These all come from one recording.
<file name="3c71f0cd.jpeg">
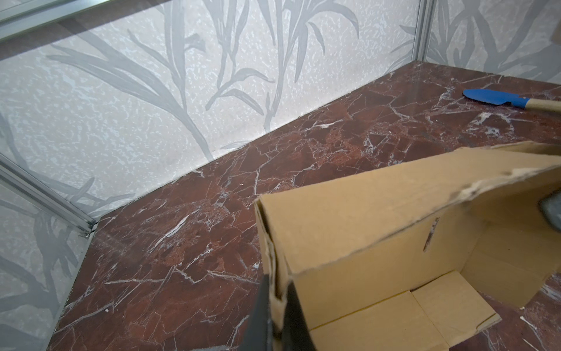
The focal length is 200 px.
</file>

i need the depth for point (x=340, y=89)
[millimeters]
Estimated at 685mm.
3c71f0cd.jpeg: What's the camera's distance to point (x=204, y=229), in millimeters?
Looks like 418mm.
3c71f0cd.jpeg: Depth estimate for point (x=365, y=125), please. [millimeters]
Close to 514mm.
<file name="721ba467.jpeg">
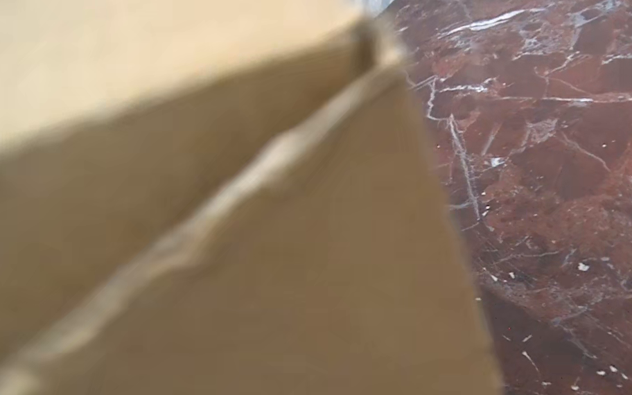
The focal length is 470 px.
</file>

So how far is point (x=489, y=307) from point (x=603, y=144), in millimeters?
Roughly 144mm.
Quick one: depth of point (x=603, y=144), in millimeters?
Looks like 316mm.
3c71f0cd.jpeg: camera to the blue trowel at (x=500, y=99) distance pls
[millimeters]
Maybe 437mm.
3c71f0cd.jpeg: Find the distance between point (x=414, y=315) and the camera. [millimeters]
197mm.
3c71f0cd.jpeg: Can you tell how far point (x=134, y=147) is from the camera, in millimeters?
535mm from the camera.
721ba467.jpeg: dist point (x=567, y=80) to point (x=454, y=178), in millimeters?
roughly 126mm
